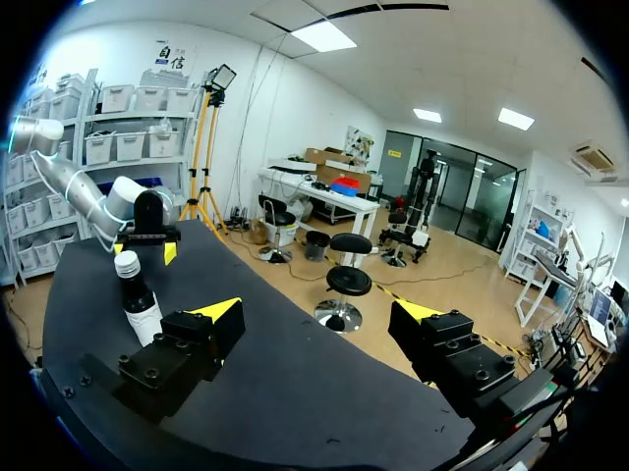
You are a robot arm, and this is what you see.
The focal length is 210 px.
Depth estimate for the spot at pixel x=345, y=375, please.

31 centimeters

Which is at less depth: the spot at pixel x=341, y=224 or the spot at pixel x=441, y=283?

The spot at pixel x=441, y=283

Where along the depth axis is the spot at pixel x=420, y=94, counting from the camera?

239 centimeters

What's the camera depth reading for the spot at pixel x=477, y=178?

341 centimeters

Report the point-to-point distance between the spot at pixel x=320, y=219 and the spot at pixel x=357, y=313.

207 centimeters

